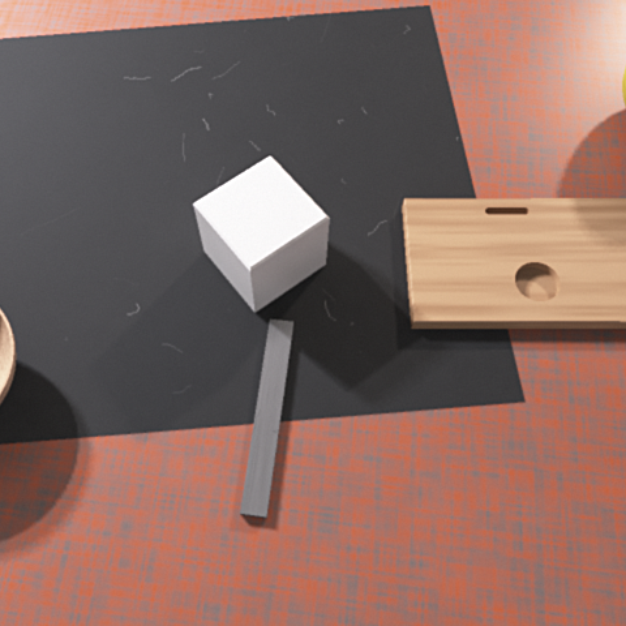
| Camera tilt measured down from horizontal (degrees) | 64 |
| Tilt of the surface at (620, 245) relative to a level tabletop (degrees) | 0 |
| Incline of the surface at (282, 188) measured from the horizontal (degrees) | 0 |
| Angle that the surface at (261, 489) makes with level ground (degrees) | 0 |
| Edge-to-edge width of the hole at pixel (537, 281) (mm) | 23 |
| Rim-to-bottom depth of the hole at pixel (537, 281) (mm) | 6 |
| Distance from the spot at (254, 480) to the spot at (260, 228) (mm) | 118 |
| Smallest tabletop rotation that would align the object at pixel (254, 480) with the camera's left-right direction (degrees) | 83 |
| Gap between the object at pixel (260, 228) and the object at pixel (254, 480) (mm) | 9 |
